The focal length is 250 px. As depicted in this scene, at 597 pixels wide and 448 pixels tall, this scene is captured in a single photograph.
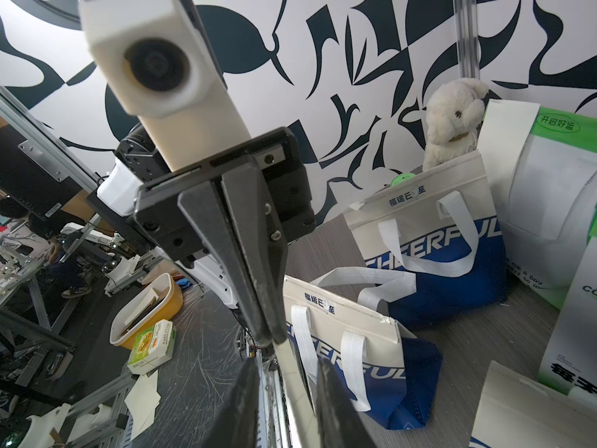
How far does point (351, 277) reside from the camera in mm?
377

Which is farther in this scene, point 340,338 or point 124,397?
point 124,397

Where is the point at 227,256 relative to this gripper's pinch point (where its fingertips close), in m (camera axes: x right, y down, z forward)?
(-0.031, -0.038, 0.017)

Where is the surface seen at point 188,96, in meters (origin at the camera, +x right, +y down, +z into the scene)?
(-0.041, -0.044, 0.093)

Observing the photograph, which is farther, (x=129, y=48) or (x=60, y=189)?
(x=60, y=189)

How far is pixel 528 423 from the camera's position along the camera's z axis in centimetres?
17.4

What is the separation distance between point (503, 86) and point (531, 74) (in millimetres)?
75

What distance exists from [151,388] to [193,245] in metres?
0.743

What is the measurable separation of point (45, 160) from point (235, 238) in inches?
32.00

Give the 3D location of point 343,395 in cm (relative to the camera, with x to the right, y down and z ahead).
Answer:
(1.3, 4.6, 7.1)

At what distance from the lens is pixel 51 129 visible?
1.907ft

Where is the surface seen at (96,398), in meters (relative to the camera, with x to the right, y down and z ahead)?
(-0.611, 0.490, 0.742)

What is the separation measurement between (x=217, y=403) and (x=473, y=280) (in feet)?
1.863

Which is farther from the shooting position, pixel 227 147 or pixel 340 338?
pixel 340 338

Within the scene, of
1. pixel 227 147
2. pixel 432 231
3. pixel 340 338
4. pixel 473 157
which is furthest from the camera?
pixel 432 231

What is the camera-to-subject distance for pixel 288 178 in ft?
0.513

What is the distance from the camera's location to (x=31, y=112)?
556 mm

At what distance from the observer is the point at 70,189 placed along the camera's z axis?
0.699 metres

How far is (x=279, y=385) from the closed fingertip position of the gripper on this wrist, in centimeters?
50.7

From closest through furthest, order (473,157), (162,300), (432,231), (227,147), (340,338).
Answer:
(227,147) → (340,338) → (473,157) → (432,231) → (162,300)

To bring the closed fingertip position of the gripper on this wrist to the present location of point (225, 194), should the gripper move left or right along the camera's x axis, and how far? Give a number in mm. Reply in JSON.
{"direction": "left", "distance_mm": 36}

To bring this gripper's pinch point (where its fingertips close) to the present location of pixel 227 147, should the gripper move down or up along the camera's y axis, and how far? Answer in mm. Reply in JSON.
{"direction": "up", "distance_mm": 91}

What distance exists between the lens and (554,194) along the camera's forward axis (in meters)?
0.319

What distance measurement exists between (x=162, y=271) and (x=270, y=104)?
2.617ft

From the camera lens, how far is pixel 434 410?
0.382 meters

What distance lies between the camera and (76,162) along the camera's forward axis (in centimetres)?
62.9

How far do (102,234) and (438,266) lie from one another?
1384 millimetres
